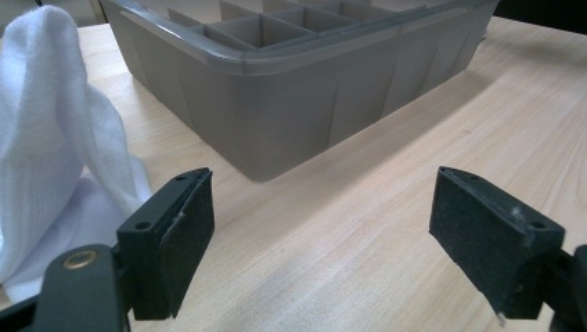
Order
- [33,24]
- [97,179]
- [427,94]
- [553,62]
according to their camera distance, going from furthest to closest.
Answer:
1. [553,62]
2. [427,94]
3. [97,179]
4. [33,24]

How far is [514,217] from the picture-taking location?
0.064m

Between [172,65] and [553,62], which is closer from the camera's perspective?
[172,65]

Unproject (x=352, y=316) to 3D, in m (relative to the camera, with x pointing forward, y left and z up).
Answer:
(0.126, -0.025, -0.063)

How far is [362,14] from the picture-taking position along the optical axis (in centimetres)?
33.1

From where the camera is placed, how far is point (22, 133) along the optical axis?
0.092m

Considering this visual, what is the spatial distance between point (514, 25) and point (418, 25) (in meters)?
0.404

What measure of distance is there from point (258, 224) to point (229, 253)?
0.022 m

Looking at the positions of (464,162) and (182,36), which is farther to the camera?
(464,162)

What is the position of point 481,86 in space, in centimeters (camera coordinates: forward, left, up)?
(29.4, -18.4, 7.9)

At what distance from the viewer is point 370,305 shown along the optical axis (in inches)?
5.10

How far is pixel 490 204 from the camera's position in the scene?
7.1 centimetres

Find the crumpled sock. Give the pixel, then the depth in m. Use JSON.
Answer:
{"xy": [56, 125], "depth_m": 0.098}

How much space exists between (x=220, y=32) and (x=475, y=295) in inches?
9.73

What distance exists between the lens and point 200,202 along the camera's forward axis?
0.283 feet

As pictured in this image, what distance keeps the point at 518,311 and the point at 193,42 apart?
5.86 inches

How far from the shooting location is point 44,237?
13.6 cm

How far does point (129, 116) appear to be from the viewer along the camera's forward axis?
228 millimetres
